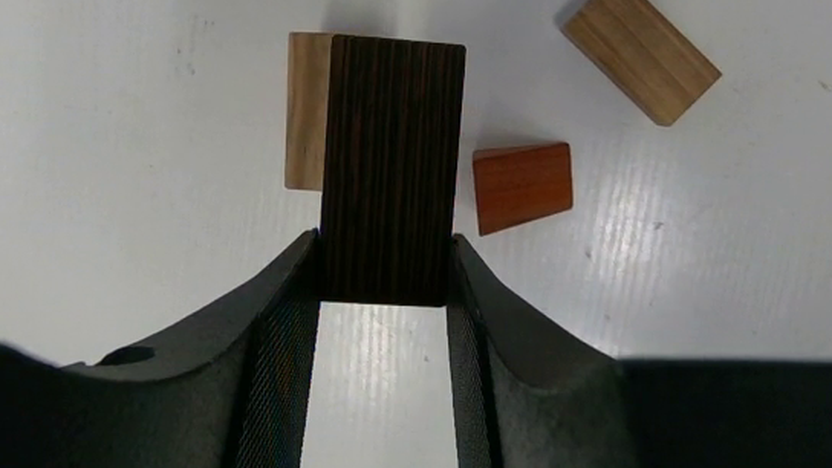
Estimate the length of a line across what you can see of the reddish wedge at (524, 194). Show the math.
True size ≈ 3.1 cm
Endpoints: (520, 145), (527, 222)
Size in the image = √((527 − 520)² + (222 − 145)²) = 77 px
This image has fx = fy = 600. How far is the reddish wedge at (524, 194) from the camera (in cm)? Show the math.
Distance from the camera = focal length × true size / size in the image = 600 × 3.1 / 77 = 24.2 cm
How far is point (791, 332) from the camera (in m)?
0.26
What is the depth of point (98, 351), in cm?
29.6
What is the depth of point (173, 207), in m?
0.28
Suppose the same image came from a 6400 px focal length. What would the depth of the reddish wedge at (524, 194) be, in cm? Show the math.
Distance from the camera = focal length × true size / size in the image = 6400 × 3.1 / 77 = 257.7 cm
